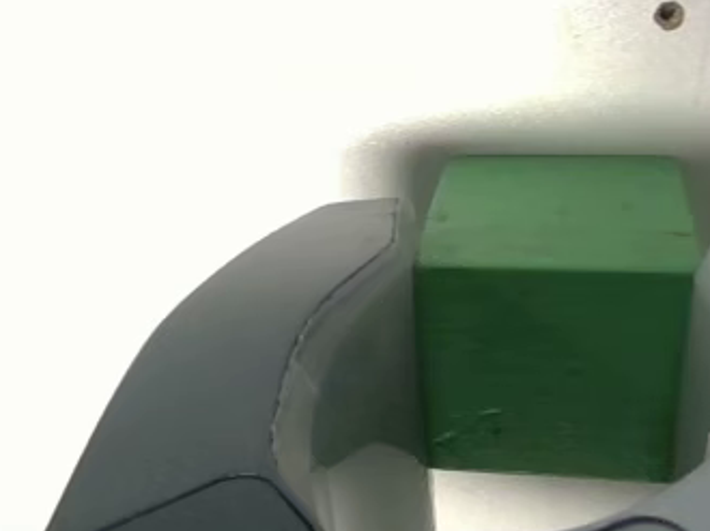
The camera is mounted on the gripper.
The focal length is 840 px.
What's the z-distance of the point at (x=377, y=26) from the camera (inches)? Round it. Reply in plain English. The point at (x=377, y=26) sits about 5 inches away.
What's the z-distance of the green cube at pixel (x=554, y=312) from the camera (inches)? Round it. Reply in plain English. The green cube at pixel (x=554, y=312) sits about 4 inches away.
What's the z-distance of the point at (x=659, y=323) from the camera (inches)? Round it. Reply in plain English. The point at (x=659, y=323) sits about 4 inches away.
